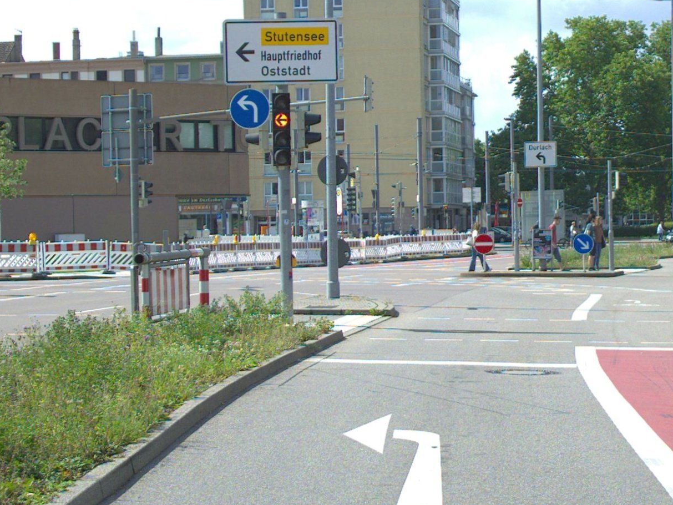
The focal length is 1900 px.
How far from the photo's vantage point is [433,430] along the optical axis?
45.6 feet

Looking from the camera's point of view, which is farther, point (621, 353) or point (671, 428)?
point (621, 353)

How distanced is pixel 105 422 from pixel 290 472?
3.85 feet

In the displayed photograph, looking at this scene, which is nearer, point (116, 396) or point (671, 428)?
point (116, 396)

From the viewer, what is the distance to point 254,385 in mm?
16583

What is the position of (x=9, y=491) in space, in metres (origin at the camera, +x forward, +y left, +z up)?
(9.47, 1.62, -1.18)

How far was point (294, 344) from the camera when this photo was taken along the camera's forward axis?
67.4 feet

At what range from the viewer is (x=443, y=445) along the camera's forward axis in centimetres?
1296

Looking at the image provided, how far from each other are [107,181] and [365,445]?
65.6 metres

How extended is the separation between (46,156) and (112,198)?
3.38 metres

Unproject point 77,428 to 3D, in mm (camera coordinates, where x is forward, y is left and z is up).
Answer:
(11491, 1557, -1053)

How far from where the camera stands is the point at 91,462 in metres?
10.9

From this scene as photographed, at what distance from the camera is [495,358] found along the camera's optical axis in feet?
70.7

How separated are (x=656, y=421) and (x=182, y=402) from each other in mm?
3660

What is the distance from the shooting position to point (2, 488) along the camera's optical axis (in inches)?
348

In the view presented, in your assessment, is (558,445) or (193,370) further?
(193,370)

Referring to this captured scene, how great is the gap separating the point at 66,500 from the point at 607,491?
321 centimetres

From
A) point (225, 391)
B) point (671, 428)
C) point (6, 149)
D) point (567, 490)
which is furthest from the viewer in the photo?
point (6, 149)

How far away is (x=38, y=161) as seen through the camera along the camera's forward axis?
6751 cm

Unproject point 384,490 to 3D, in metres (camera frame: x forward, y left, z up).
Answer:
(10.76, -0.27, -1.34)

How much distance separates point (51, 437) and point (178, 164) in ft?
227

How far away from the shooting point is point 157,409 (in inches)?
514

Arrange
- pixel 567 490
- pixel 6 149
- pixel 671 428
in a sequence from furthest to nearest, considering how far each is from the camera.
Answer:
pixel 6 149 > pixel 671 428 > pixel 567 490
